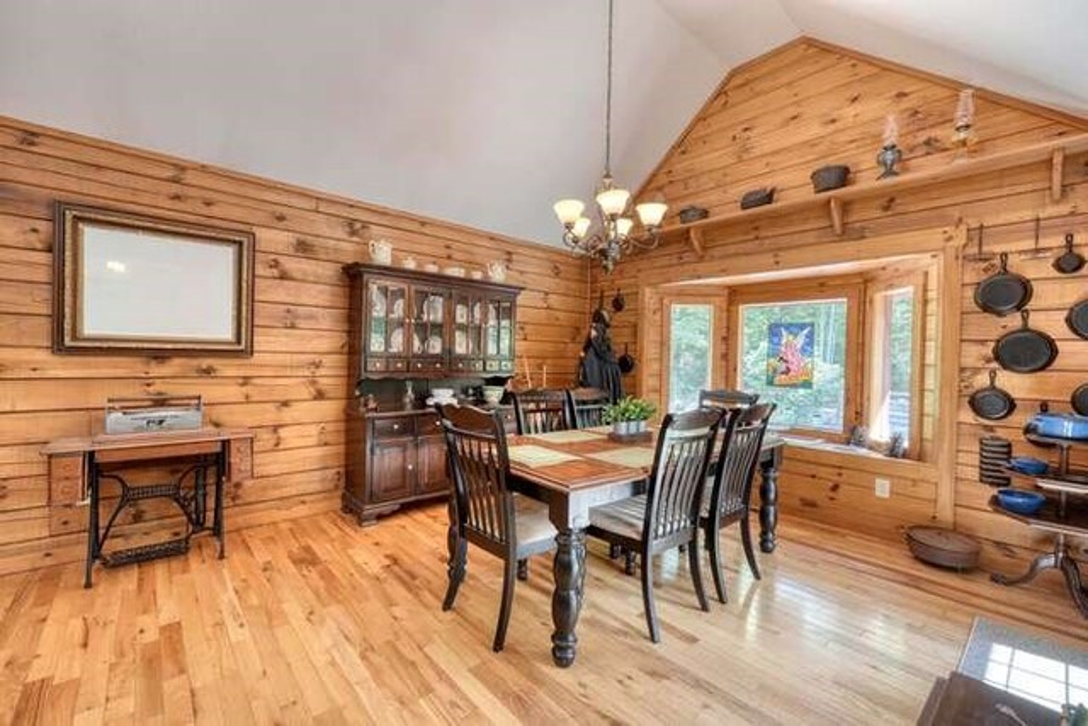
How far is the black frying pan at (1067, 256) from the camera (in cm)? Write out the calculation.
Edge pixels: (1064, 236), (1083, 268)
Actual size ≈ 20.0 cm
Size in pixels = √((1083 - 1064)² + (268 - 236)²) = 37 px
Focal length ≈ 480 px
Distance = focal length · actual size / size in pixels = 480 · 20.0 / 37 = 259.5 cm
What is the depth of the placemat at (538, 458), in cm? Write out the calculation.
Edge pixels: (508, 446), (576, 459)
Actual size ≈ 33.9 cm
Size in pixels = √((576 - 508)² + (459 - 446)²) = 69 px
Distance = focal length · actual size / size in pixels = 480 · 33.9 / 69 = 235.8 cm
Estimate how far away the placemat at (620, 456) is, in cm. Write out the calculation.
Edge pixels: (586, 455), (653, 455)
Actual size ≈ 33.6 cm
Size in pixels = 653 - 586 = 67 px
Distance = focal length · actual size / size in pixels = 480 · 33.6 / 67 = 240.7 cm
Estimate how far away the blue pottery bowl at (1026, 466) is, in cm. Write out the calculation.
Edge pixels: (1008, 463), (1048, 469)
Actual size ≈ 21.5 cm
Size in pixels = √((1048 - 1008)² + (469 - 463)²) = 40 px
Distance = focal length · actual size / size in pixels = 480 · 21.5 / 40 = 258.0 cm
